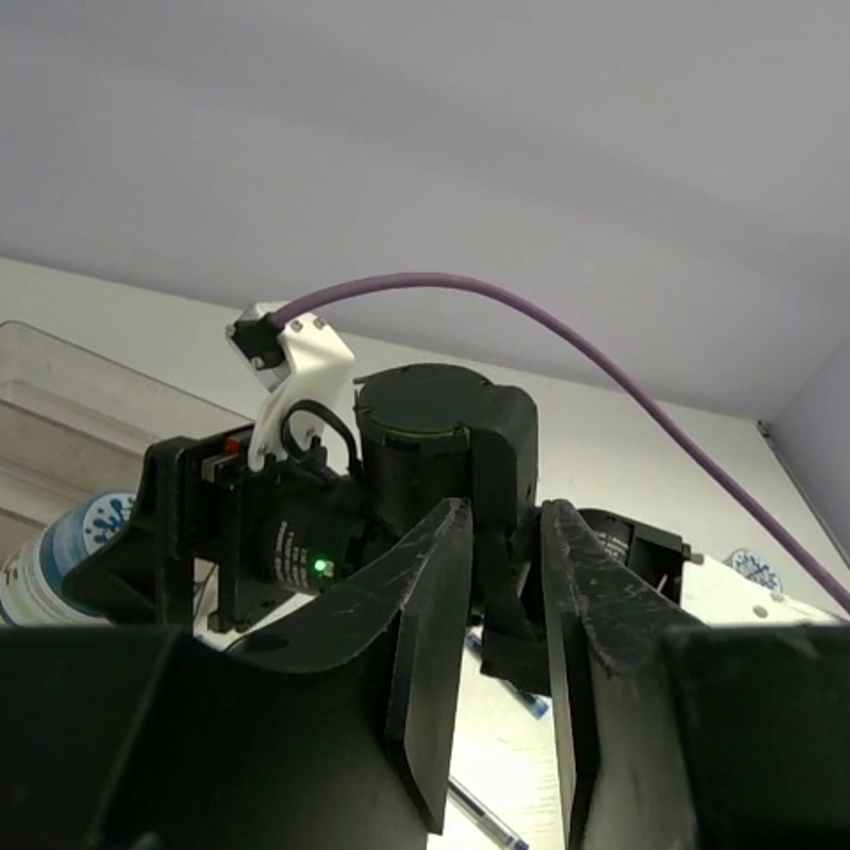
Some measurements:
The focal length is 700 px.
How much more must the gripper move forward for its fingers to be level with the blue pen at [484, 819]?

1.1 cm

The gripper needs to line up with the blue pen at [484, 819]; what side-to-side move does that take?

left 2.6 cm

